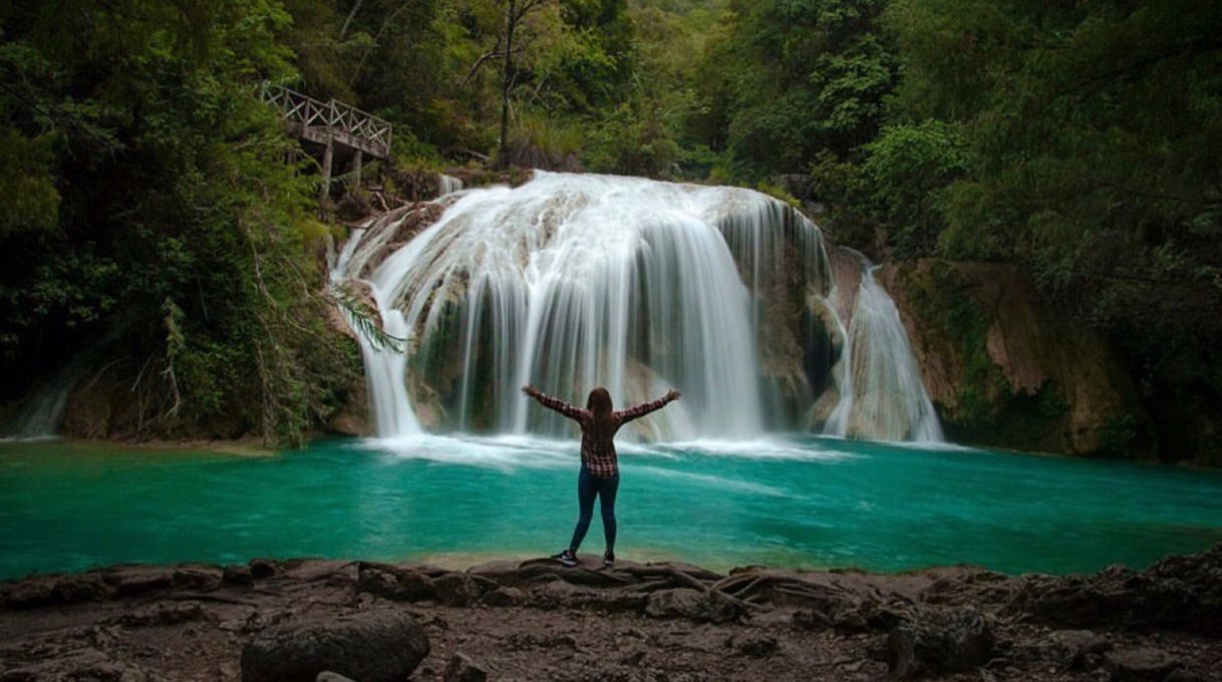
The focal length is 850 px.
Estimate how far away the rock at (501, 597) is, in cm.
530.5
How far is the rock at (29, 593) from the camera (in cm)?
511.7
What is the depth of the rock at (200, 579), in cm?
540.6
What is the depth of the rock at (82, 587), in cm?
523.0
